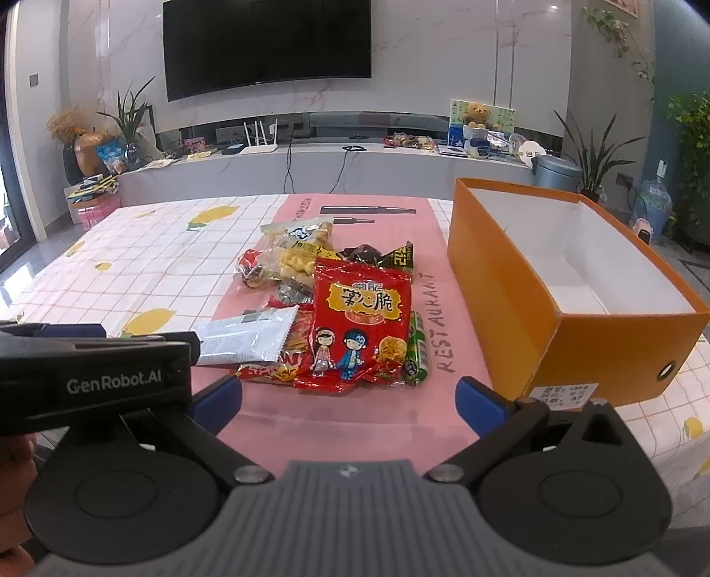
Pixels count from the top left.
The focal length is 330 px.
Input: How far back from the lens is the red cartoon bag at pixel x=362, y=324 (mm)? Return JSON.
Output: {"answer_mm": 237}
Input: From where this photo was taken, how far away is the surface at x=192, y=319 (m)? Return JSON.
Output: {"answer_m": 0.352}
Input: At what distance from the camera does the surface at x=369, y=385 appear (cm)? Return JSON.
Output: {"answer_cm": 27.9}
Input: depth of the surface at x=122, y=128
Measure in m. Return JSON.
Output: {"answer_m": 1.549}
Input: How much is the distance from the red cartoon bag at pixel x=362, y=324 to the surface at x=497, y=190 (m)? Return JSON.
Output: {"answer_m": 0.305}
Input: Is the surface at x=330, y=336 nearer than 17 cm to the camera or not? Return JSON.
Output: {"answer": false}
